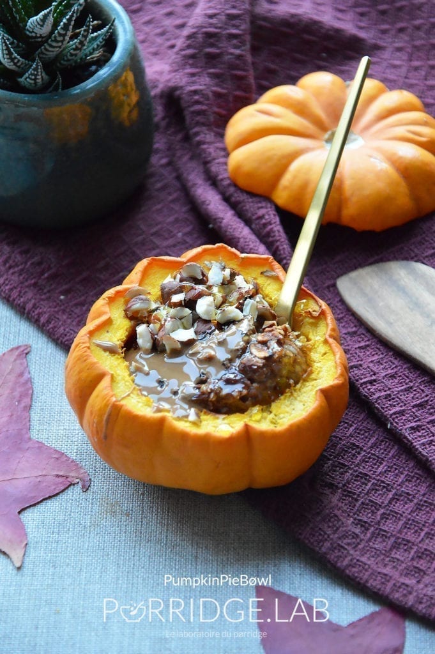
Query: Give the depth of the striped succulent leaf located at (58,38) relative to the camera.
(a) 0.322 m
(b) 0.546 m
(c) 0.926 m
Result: (b) 0.546 m
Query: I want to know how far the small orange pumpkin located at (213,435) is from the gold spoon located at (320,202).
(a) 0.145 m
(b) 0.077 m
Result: (a) 0.145 m
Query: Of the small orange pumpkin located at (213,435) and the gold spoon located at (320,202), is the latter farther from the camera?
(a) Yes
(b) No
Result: (a) Yes
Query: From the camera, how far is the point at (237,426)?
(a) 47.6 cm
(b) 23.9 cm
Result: (a) 47.6 cm
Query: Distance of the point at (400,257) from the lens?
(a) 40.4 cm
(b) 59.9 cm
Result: (b) 59.9 cm
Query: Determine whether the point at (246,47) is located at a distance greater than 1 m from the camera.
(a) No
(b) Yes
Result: (a) No
